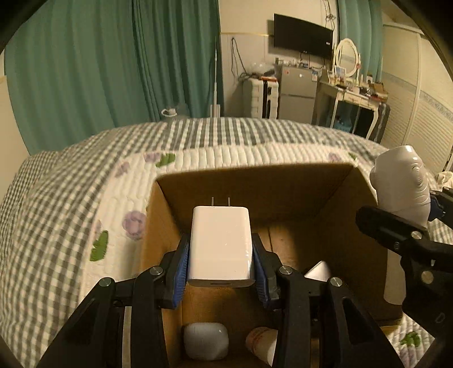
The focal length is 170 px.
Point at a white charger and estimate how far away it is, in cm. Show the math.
Position in the image: (220, 250)
Edges: (190, 246), (252, 246)
Size in pixels = 252 - 190 = 62 px
Actual size ≈ 3.5 cm
Depth = focal length × actual size / size in pixels = 170 × 3.5 / 62 = 9.6 cm
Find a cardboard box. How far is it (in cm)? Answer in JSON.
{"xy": [302, 209], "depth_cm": 21.8}
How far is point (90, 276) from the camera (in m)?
0.163
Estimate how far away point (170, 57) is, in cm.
143.6
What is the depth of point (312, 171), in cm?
15.9
